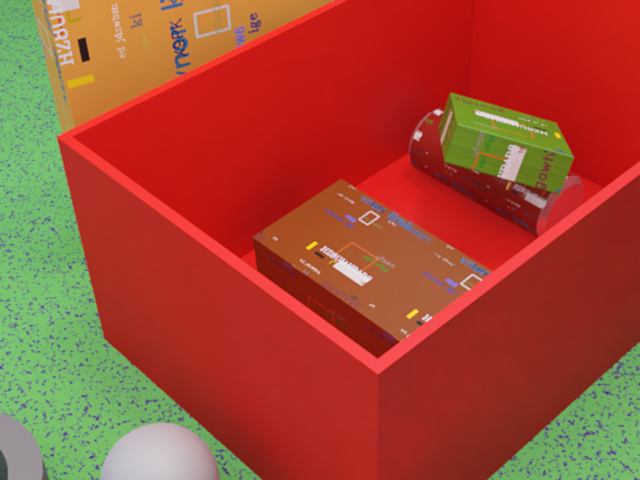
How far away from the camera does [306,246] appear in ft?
2.345

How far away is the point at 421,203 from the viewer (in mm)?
819

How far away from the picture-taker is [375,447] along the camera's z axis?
0.501 meters

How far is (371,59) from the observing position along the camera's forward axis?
77.5 cm

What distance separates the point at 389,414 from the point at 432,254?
22.6 cm

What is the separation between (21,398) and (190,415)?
113 millimetres

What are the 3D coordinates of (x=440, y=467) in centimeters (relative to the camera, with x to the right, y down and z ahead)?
(6.5, 12.3, 56.6)

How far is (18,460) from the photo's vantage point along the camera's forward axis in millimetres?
587

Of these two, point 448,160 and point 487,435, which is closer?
point 487,435

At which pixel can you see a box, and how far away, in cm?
(504,144), 70.1 cm

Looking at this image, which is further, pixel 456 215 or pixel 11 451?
pixel 456 215

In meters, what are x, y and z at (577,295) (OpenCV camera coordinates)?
(0.144, 0.031, 0.588)

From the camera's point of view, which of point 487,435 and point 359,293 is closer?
point 487,435

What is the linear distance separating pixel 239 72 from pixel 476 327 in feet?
0.858

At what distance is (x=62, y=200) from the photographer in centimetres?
84.0

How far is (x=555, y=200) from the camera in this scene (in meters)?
0.747

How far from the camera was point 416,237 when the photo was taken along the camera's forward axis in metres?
0.715

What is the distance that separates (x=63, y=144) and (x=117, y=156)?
0.042 m
